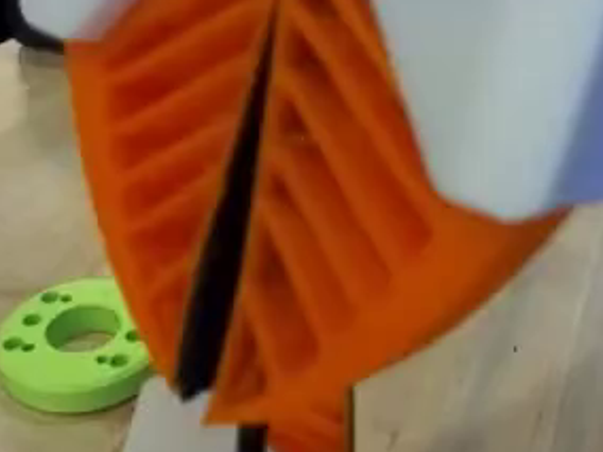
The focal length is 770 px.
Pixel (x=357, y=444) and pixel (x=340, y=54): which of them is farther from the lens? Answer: pixel (x=357, y=444)
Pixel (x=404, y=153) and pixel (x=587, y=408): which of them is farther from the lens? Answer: pixel (x=587, y=408)
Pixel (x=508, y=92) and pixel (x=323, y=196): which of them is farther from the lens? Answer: pixel (x=323, y=196)
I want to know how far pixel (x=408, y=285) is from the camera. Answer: around 109 mm
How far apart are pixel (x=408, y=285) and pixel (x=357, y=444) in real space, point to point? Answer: around 273 mm
